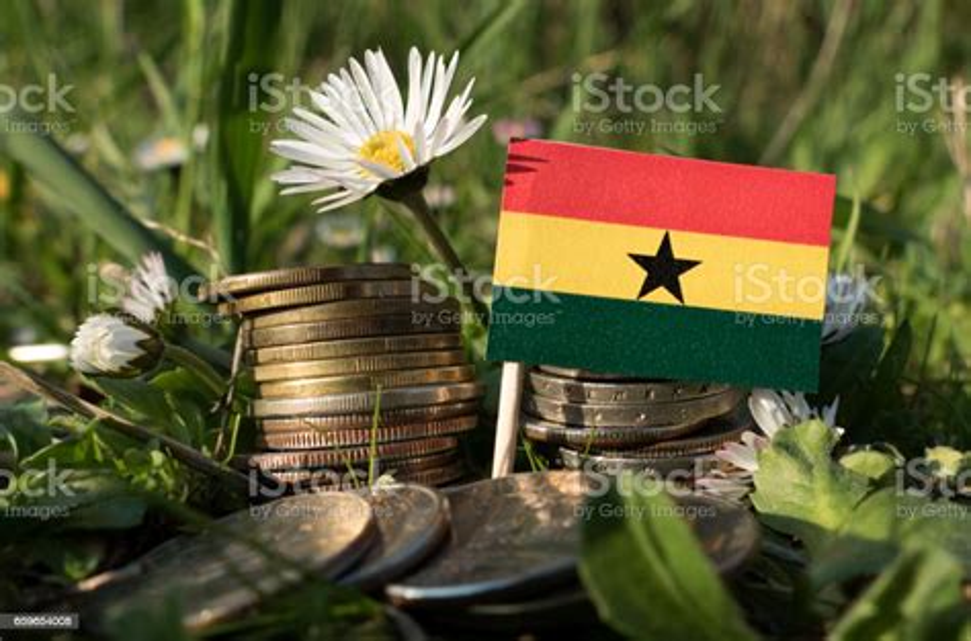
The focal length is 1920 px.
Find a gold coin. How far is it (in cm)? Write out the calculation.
Position in the image: (369, 400)
Opposite edges: (252, 410), (482, 390)
Apparent size = √((482 − 252)² + (410 − 390)²) = 231 px
True size ≈ 2.4 cm
Depth = focal length × true size ÷ apparent size = 1920 × 2.4 ÷ 231 = 19.9 cm
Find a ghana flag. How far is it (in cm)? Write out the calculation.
Position in the image: (660, 267)
Opposite edges: (500, 246), (824, 287)
Apparent size = √((824 − 500)² + (287 − 246)²) = 327 px
True size ≈ 3.4 cm
Depth = focal length × true size ÷ apparent size = 1920 × 3.4 ÷ 327 = 20.0 cm
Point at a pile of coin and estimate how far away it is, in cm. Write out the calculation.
Position in the image: (353, 373)
Opposite edges: (216, 281), (457, 445)
Apparent size = √((457 − 216)² + (445 − 281)²) = 292 px
True size ≈ 3.1 cm
Depth = focal length × true size ÷ apparent size = 1920 × 3.1 ÷ 292 = 20.4 cm
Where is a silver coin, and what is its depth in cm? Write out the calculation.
Position in the image: (242, 560)
Opposite edges: (82, 611), (373, 517)
Apparent size = √((373 − 82)² + (611 − 517)²) = 306 px
True size ≈ 2.8 cm
Depth = focal length × true size ÷ apparent size = 1920 × 2.8 ÷ 306 = 17.6 cm
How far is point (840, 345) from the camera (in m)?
0.22
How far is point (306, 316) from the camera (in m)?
0.20
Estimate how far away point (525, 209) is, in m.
0.20
